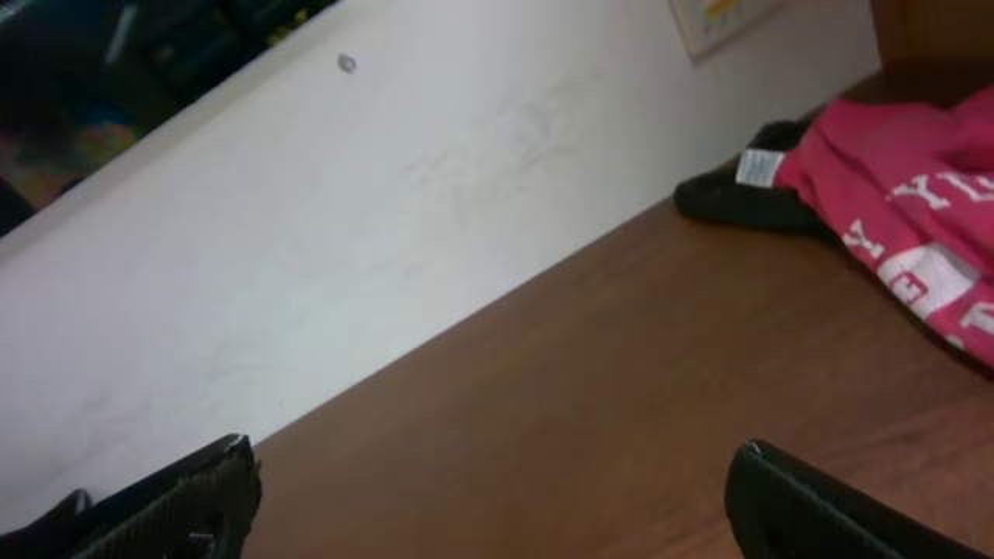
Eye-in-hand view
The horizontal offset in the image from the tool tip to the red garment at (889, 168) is 309 mm right.
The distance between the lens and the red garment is 392 mm.
